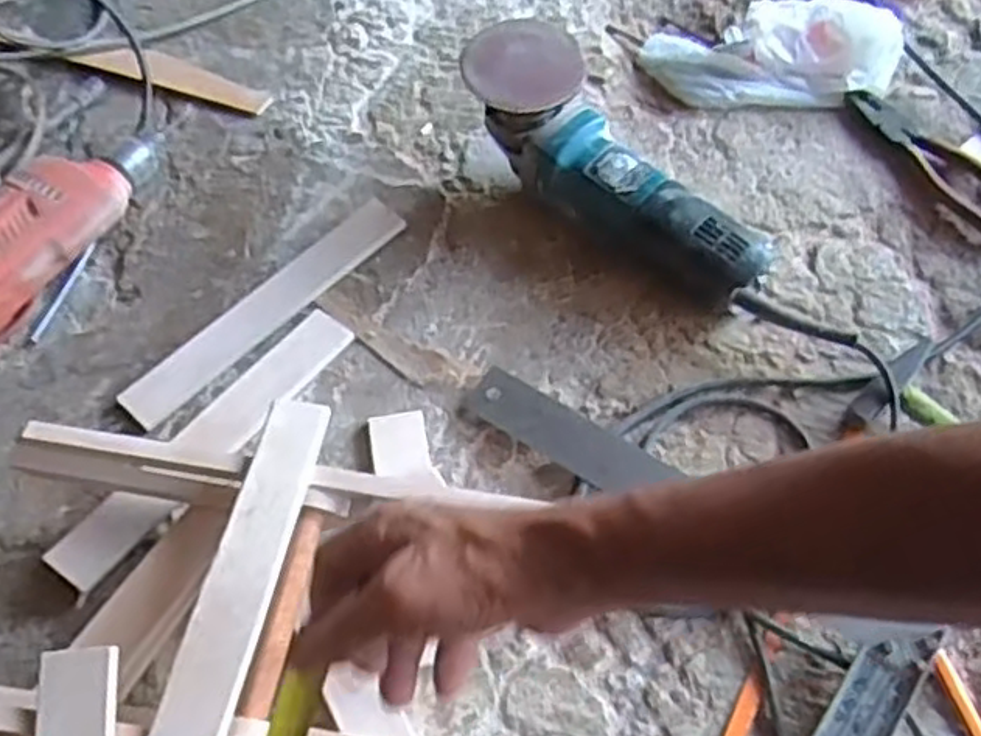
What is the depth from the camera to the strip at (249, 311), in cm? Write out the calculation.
Opposite edges: (131, 416), (390, 209)
True size across the view ≈ 25.2 cm
Apparent size = √((390 − 131)² + (416 − 209)²) = 332 px
Focal length ≈ 900 px
Distance = focal length × true size ÷ apparent size = 900 × 25.2 ÷ 332 = 68.3 cm
